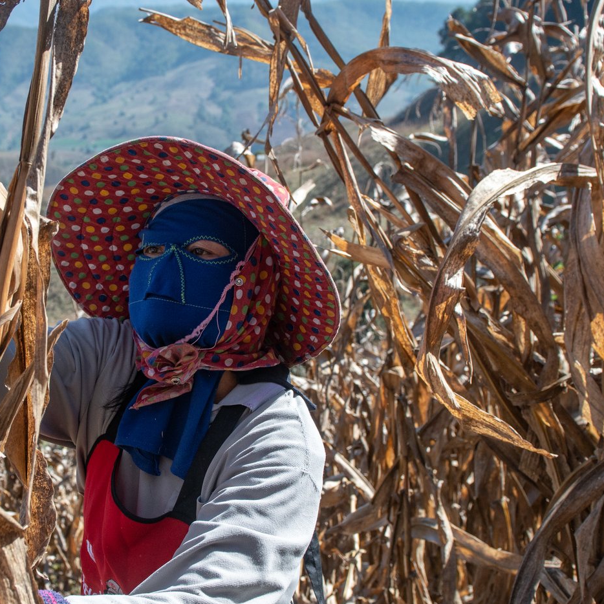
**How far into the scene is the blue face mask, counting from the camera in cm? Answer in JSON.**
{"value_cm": 134}

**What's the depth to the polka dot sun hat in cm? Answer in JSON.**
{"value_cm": 148}

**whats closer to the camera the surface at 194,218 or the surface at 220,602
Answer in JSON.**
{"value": "surface at 220,602"}

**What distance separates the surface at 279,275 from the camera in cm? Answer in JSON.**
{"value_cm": 146}

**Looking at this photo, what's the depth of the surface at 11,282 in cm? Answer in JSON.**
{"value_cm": 79}

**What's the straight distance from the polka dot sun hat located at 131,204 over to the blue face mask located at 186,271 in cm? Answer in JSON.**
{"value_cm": 18}

